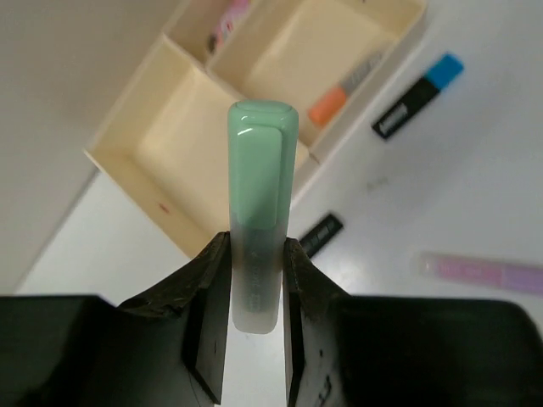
the mint-green highlighter @ (x=263, y=126) grip opening: 2.1 cm
measured depth of the orange marker @ (x=333, y=101): 36.3 cm
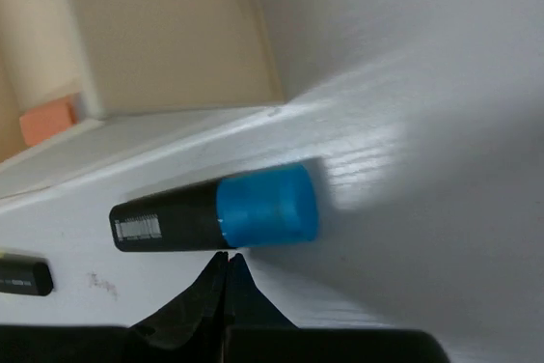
the blue-capped black marker @ (x=266, y=207) grip opening: 2.5 cm
measured depth of the blue-capped black marker @ (x=266, y=207): 12.9 cm
